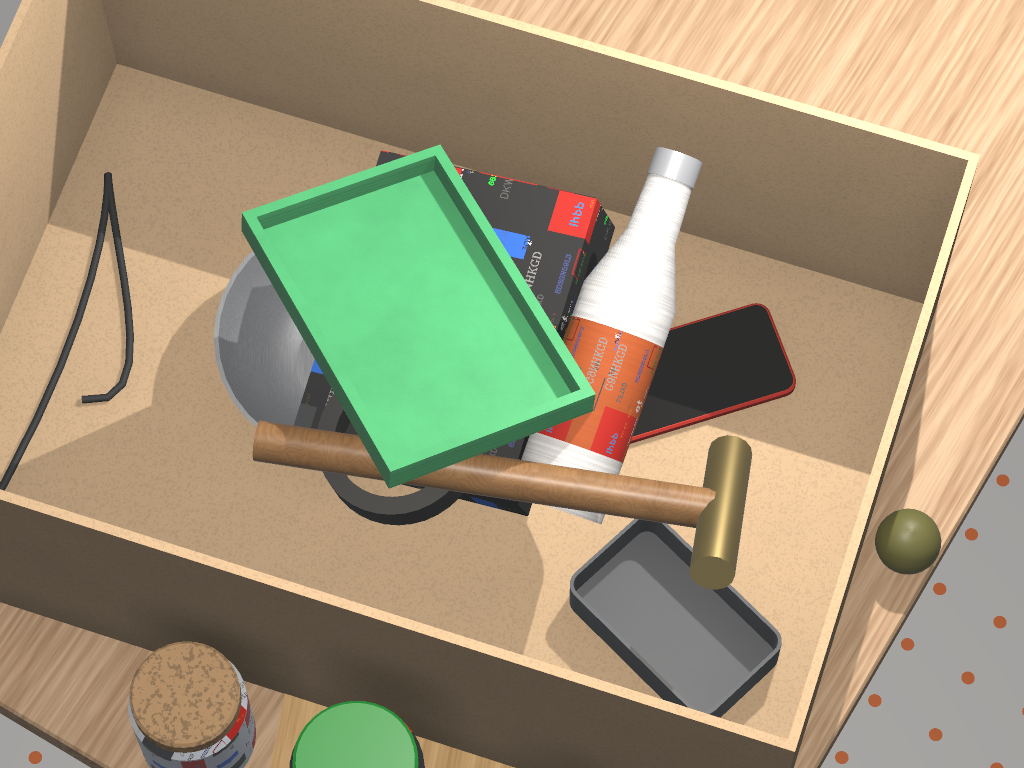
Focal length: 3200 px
[request] Say the depth of the spot at pixel (200,269). Roughly is fine. Use a full sentence.
[reply] Measured from the camera, the spot at pixel (200,269) is 7 feet away.
[request] Find the distance between the tray at (416,315) and the camera. Roughly is fine. Use a full sentence.
[reply] From the look of it, the tray at (416,315) is 6 feet from the camera.
[request] What depth would a depth sensor at the camera report for the spot at pixel (328,571)? Roughly is fine. Use a full sentence.
[reply] The camera sees the spot at pixel (328,571) at a depth of 7 feet.
[request] How far apart are the spot at pixel (328,571) and the phone at (716,371) in real space, point to point? Roughly is fine. Use a full sentence.
[reply] The distance from the spot at pixel (328,571) to the phone at (716,371) is 1 foot.
